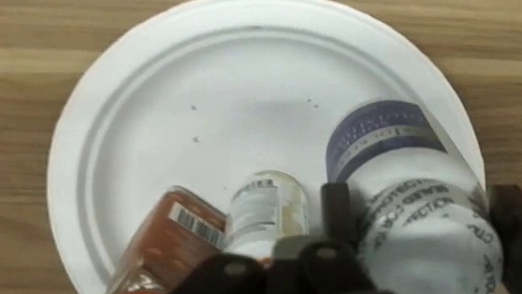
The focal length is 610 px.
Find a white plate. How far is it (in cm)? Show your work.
Position in the image: (212, 100)
Edge pixels: (47, 186), (430, 61)
Span in pixels = sqrt((430 - 47)**2 + (186 - 61)**2) = 403 px
True span ~ 19.6 cm
Distance = focal length * true span / span in pixels = 610 * 19.6 / 403 = 29.7 cm
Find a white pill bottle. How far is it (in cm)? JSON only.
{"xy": [429, 251], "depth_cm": 15.5}
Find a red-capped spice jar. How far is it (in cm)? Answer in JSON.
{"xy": [178, 237], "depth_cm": 27.6}
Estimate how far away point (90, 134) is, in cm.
29.4
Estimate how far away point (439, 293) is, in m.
0.159
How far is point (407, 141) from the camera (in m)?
0.184
